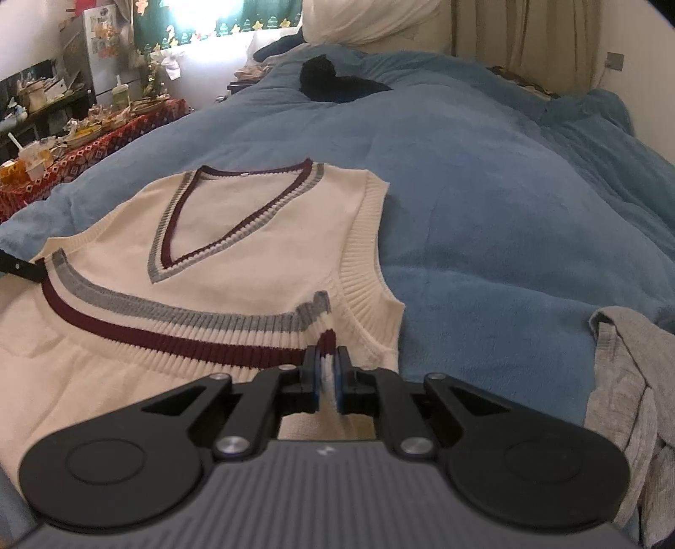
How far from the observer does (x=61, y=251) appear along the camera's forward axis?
0.28 m

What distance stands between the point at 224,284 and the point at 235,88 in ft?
5.85

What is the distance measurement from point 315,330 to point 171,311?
0.10 meters

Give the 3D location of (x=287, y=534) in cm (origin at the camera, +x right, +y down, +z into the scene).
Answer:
(-0.6, 3.8, 3.5)

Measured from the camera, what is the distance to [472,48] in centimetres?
107.2

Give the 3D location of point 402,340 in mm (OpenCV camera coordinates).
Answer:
(40, 32, 161)

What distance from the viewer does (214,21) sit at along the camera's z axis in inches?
56.98

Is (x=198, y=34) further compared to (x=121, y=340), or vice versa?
(x=198, y=34)

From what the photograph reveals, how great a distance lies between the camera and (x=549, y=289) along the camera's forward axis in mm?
169

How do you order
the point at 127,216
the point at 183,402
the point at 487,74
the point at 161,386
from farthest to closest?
the point at 487,74 > the point at 127,216 > the point at 161,386 > the point at 183,402

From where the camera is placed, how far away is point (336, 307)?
0.16 m

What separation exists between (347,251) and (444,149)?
226mm

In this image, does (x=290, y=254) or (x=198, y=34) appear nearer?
(x=290, y=254)

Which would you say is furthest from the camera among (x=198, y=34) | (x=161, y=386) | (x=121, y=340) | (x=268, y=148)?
(x=198, y=34)

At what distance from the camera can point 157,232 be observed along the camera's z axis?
11.90 inches

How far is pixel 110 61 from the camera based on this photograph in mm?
1640

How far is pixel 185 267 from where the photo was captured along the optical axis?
0.801 feet

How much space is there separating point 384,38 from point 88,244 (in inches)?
63.55

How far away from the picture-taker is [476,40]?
1032mm

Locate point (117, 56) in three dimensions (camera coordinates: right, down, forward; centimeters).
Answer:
(-174.8, -187.1, 167.4)

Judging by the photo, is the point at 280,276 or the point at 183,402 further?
the point at 280,276

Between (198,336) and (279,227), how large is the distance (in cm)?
13.1

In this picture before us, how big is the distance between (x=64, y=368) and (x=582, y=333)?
1.081 feet
